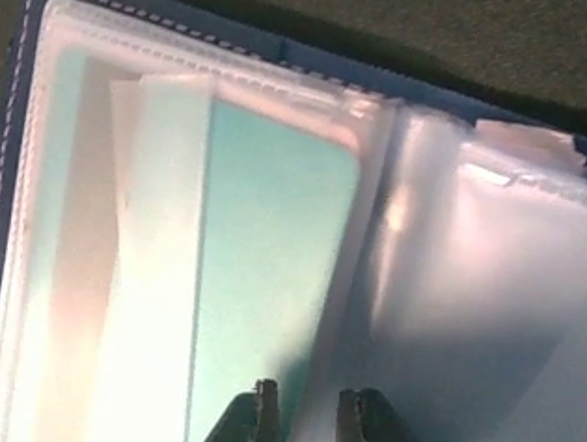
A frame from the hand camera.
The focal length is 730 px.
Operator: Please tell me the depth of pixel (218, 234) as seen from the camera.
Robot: Approximately 9.9cm.
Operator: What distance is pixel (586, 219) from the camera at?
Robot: Depth: 7.4cm.
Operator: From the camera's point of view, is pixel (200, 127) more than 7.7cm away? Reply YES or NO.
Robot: YES
